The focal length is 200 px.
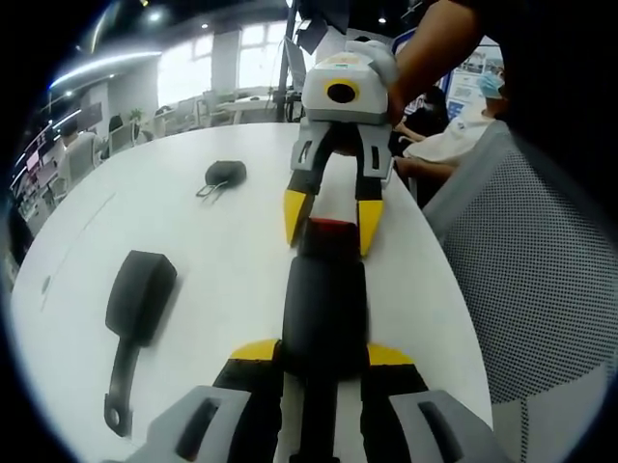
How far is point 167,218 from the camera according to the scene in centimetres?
20.5

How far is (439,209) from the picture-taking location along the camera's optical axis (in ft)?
0.79

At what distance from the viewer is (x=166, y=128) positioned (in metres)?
2.54

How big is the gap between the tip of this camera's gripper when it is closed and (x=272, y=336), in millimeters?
37

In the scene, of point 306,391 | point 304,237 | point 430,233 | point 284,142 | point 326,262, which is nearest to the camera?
point 306,391

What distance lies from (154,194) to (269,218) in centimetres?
22.5

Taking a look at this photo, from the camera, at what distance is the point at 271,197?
24.6 cm

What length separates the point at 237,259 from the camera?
0.562ft

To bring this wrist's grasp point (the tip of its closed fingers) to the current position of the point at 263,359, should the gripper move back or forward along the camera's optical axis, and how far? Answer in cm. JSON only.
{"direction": "back", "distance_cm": 3.2}

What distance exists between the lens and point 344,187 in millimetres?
278

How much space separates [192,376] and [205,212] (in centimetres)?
18.3

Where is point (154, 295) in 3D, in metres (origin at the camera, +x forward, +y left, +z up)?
(0.117, 0.126, -0.037)

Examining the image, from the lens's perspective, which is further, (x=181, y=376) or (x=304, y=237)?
(x=304, y=237)

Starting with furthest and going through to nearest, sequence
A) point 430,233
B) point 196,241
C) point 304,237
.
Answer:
point 430,233 → point 196,241 → point 304,237

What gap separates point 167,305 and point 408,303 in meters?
0.20

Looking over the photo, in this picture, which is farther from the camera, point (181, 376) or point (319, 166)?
point (319, 166)

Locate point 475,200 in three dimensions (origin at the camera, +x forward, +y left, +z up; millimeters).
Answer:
(195, -196, 60)

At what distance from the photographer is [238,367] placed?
75 mm

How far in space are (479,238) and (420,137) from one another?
1.48m

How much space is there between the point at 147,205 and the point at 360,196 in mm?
300

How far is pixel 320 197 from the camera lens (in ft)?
0.83

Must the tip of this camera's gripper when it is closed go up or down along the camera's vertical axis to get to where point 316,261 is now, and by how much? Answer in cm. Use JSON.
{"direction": "up", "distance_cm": 4.9}

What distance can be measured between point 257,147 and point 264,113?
6.760ft

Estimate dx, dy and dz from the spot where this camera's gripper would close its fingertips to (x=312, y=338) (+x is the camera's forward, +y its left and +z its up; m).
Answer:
(-0.018, 0.007, 0.013)

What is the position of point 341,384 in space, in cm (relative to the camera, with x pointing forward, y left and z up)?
(10.7, -1.4, -8.6)

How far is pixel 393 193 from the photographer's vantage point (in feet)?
0.93

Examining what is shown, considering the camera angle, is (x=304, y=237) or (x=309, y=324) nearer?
(x=309, y=324)
